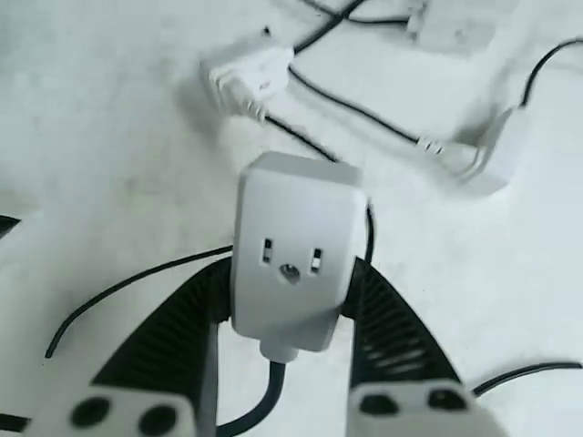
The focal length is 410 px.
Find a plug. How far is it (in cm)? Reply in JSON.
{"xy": [302, 205], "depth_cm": 10.9}
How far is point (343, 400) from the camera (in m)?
0.228
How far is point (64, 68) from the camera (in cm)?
27.3
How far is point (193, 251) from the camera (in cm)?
24.4
